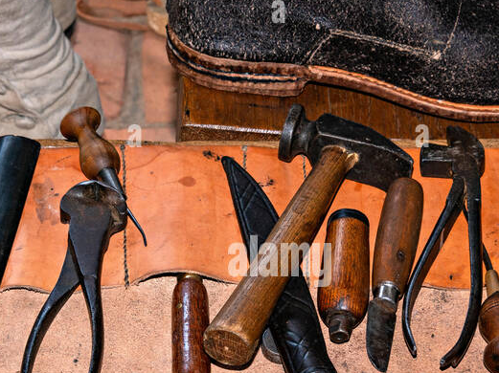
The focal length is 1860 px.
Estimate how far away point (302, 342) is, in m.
1.07
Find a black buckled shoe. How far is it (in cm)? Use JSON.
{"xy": [377, 39], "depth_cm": 125.3}
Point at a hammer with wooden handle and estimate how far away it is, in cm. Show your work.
Location: (300, 221)
Edges: (215, 358), (359, 126)
Apparent size = sqrt((359 - 215)**2 + (358 - 126)**2) = 273 px
True size ~ 16.6 cm
Depth = focal length * true size / apparent size = 1860 * 16.6 / 273 = 113.1 cm
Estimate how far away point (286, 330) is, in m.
1.08
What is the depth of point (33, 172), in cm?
117.0
